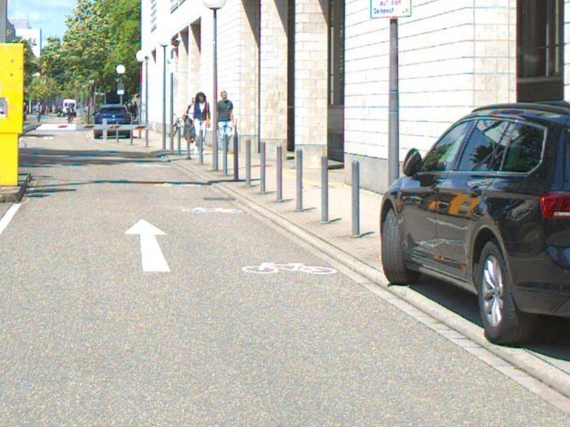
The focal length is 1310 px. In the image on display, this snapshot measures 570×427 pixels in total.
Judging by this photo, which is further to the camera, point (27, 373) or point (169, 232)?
point (169, 232)

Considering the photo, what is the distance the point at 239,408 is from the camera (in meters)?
6.72

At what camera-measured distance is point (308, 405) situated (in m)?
6.94

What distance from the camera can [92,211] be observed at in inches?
718

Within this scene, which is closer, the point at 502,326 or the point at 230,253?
the point at 502,326

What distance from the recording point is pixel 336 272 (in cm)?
1233

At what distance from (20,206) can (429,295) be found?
934 centimetres

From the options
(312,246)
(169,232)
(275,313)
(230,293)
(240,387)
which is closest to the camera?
(240,387)

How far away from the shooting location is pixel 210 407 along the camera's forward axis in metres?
6.63

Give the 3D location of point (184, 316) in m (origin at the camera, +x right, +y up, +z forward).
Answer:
(-0.73, -0.71, 9.50)

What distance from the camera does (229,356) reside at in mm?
8120

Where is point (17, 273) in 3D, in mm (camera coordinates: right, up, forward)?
(-2388, -521, 11601)

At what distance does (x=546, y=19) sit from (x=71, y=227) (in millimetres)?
11848

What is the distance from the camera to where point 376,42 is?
72.3 ft

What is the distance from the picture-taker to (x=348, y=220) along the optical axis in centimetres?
1710

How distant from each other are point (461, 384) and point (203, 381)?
1.44 meters

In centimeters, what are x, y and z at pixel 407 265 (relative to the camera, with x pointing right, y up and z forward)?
(102, -41, 1136)

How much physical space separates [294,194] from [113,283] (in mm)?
10635

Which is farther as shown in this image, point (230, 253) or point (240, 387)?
point (230, 253)

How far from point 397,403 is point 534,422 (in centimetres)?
70

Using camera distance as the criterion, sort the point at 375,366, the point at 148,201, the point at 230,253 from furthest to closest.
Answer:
1. the point at 148,201
2. the point at 230,253
3. the point at 375,366

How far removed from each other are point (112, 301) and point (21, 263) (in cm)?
247

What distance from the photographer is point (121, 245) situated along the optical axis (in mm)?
14079
